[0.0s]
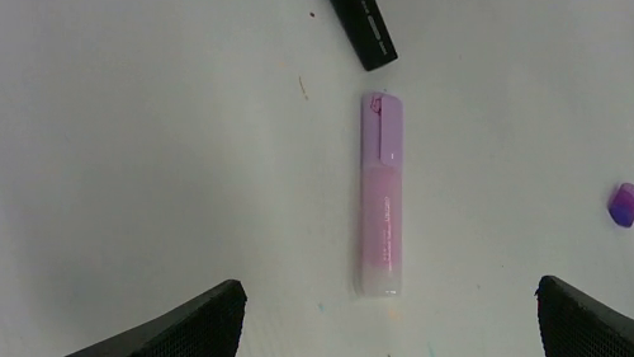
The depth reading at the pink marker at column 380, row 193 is 11.0 inches.
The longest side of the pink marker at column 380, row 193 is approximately 4.5 inches.
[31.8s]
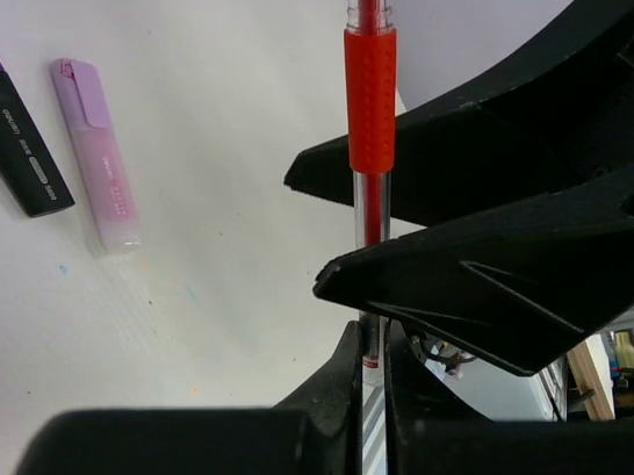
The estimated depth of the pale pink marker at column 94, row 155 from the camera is 10.3 inches.
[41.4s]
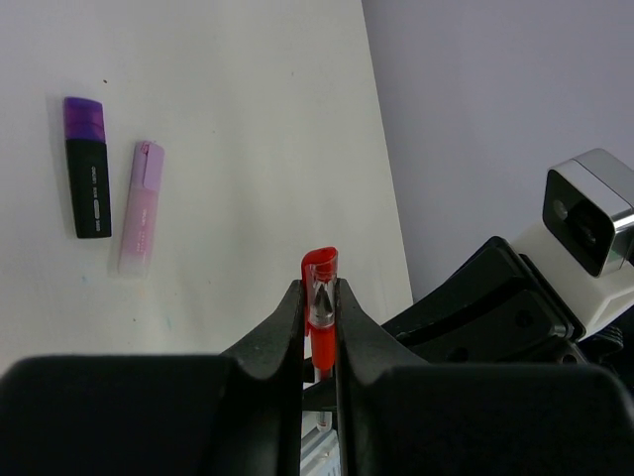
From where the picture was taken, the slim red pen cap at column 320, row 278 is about 5.3 inches away.
